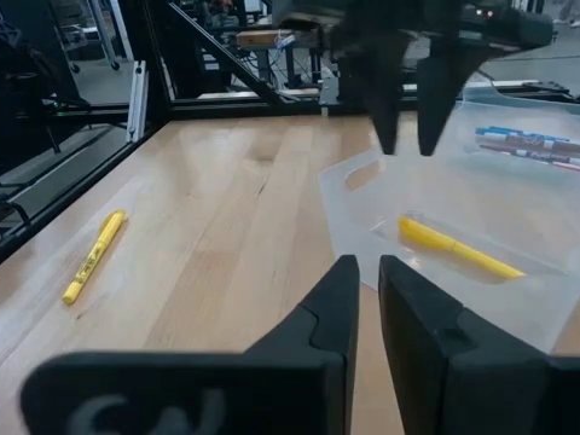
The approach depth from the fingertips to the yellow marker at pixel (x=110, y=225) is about 279 mm.
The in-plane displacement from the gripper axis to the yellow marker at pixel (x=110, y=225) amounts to 240 mm left and 95 mm down.
